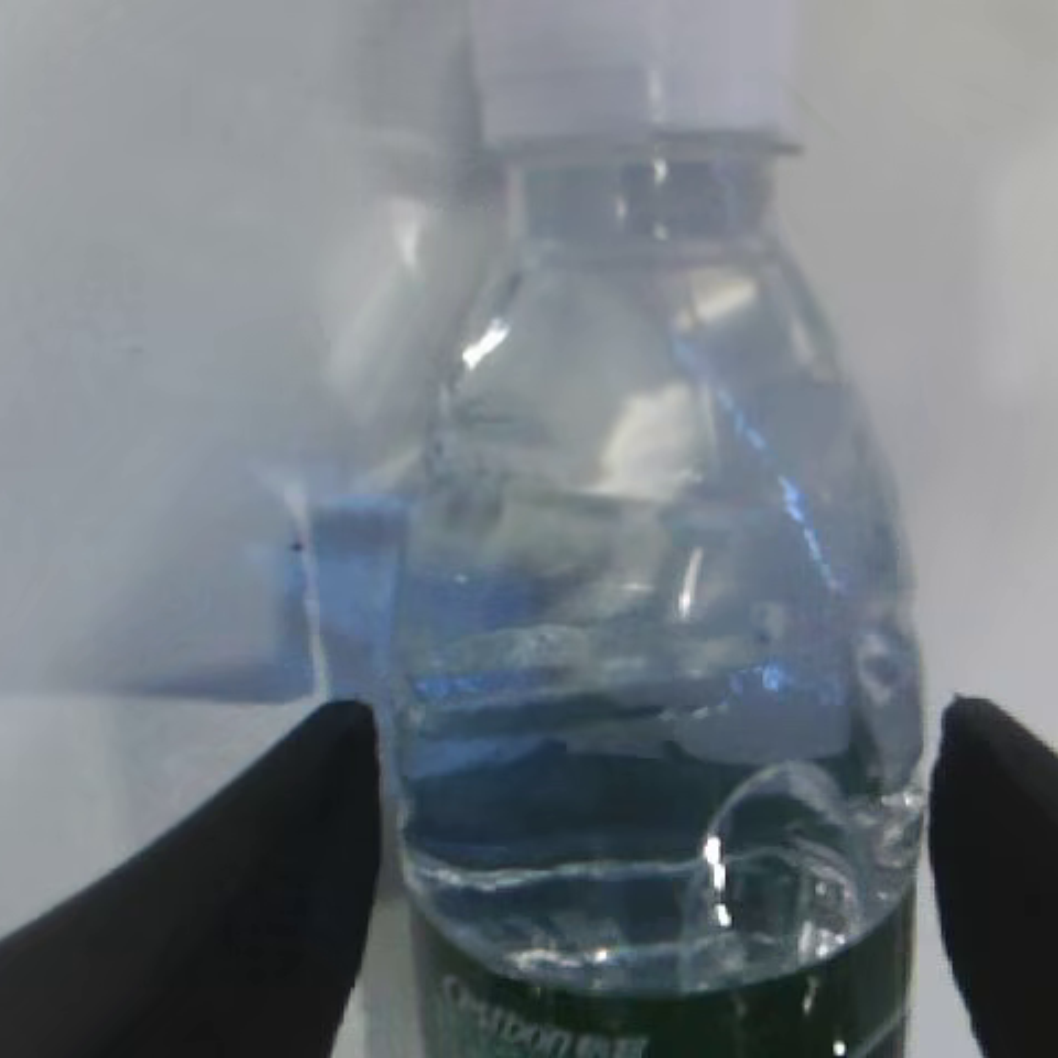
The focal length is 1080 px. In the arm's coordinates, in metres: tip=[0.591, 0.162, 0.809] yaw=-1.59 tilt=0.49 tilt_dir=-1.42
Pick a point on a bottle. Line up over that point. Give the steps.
Bottle: at (596, 799)
Spot straight below the gripper: (658, 778)
Offset right in the picture ≈ -0.013 m
Offset up in the picture ≈ 0.007 m
Picture right, in the arm's axes = (cos(yaw), sin(yaw)) = (cos(-1.59), sin(-1.59)) = (-0.019, -1.000)
Picture up, in the arm's axes = (-sin(yaw), cos(yaw)) = (1.000, -0.019)
Move = offset right · picture right + offset up · picture up = -0.013 · (-0.019, -1.000) + 0.007 · (1.000, -0.019) = (0.007, 0.013) m
Target = tip + move = (0.591, 0.162) + (0.007, 0.013) = (0.598, 0.175) m
Distance to move = √(0.007² + 0.013²) = 0.015 m
Lined up before the move (within 0.02 m)? 0.015 < 0.02, so yes
